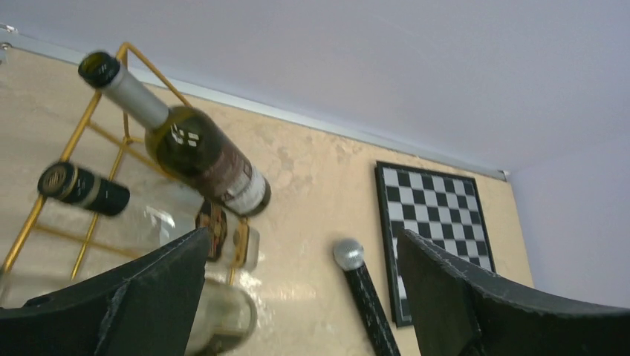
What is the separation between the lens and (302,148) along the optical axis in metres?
0.595

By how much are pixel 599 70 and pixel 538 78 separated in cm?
9.5

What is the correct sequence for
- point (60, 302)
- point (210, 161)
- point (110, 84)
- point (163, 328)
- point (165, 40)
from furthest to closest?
1. point (165, 40)
2. point (210, 161)
3. point (110, 84)
4. point (163, 328)
5. point (60, 302)

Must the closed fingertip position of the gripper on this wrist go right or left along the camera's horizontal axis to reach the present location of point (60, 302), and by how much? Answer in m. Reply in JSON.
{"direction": "left", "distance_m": 0.048}

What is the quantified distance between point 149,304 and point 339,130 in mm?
590

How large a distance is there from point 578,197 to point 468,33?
602 millimetres

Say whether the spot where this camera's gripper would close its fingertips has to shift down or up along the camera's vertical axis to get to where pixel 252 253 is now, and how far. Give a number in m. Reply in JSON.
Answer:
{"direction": "down", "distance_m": 0.073}

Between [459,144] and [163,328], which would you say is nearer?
[163,328]

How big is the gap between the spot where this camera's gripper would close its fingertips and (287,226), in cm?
38.8

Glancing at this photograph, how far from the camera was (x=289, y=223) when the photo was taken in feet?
1.751

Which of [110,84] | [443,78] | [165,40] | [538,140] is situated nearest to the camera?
[110,84]

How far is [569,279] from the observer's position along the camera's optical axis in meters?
0.775

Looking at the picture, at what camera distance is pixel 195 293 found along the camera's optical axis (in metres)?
0.129

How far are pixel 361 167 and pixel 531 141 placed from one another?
44.8 cm

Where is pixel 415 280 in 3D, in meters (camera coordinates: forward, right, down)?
(0.117, 0.035, 0.037)

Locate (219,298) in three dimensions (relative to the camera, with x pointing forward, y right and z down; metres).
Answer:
(0.347, -0.110, 0.129)

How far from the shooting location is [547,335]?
0.051 metres

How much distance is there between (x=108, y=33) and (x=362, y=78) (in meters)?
0.387

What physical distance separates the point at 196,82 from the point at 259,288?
0.358 m

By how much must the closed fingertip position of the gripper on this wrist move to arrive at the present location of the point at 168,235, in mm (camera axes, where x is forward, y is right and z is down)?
(136, -128, 25)

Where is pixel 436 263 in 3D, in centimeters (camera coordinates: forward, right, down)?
(9.7, 3.6, 2.5)

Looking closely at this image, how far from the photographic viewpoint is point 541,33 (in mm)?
456

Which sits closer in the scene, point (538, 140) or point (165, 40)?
point (165, 40)

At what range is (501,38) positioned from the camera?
0.466 meters

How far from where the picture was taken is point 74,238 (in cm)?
38.5

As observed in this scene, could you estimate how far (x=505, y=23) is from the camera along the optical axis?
43.9 cm

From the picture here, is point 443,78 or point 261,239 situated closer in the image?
point 261,239
